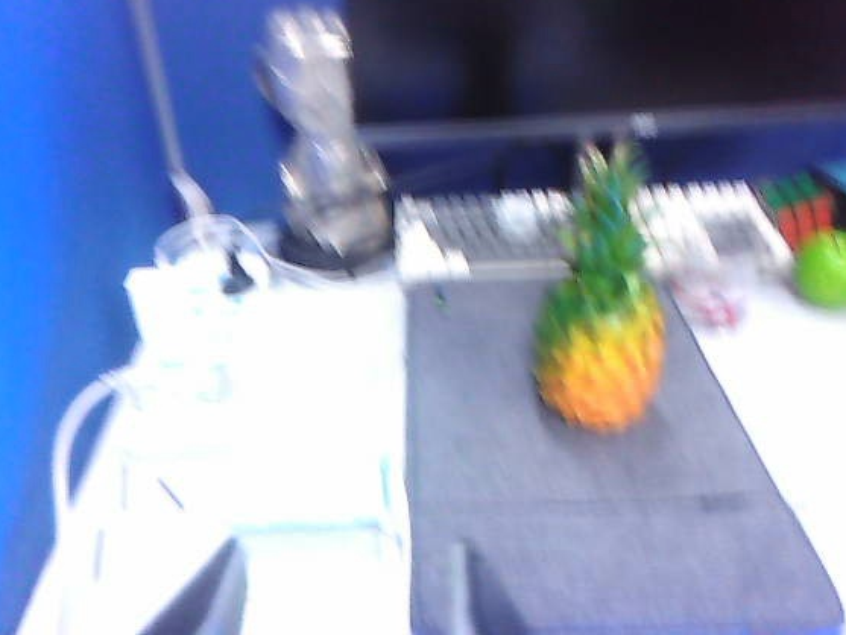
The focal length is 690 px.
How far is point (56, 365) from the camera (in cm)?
52.6
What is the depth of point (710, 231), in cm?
79.9
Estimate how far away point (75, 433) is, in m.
0.55
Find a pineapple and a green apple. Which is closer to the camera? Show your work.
Pineapple: pixel (600, 324), depth ≈ 51.9 cm
Green apple: pixel (836, 266), depth ≈ 71.5 cm
Depths: 51.9 < 71.5
Answer: pineapple
